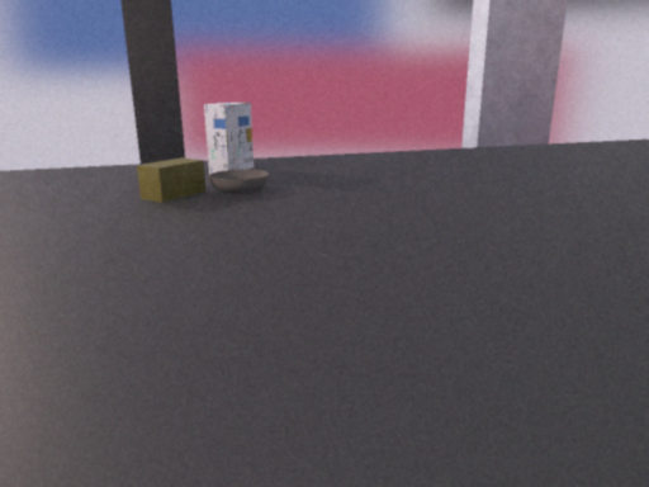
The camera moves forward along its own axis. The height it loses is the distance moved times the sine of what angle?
About 18 deg.

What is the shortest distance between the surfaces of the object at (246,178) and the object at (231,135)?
About 4 in.

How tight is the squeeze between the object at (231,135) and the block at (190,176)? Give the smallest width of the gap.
About 5 in.

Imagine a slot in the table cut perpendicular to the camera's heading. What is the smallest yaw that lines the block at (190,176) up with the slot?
About 59 deg.

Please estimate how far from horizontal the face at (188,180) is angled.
About 90 deg.

